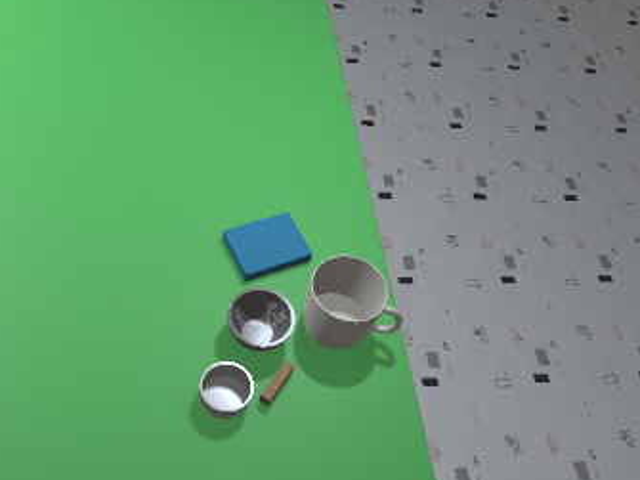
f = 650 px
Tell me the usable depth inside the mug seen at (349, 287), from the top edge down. approximately 8 cm
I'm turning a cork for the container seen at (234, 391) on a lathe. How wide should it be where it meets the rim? approximately 6 cm
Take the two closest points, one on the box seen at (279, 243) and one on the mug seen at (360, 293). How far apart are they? approximately 5 cm
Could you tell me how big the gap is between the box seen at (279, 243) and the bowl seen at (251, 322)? approximately 4 cm
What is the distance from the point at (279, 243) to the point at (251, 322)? approximately 13 cm
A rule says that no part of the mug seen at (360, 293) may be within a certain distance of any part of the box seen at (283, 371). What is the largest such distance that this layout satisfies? approximately 5 cm
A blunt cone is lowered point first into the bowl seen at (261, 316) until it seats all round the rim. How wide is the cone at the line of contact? approximately 8 cm
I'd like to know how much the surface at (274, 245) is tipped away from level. approximately 0 deg
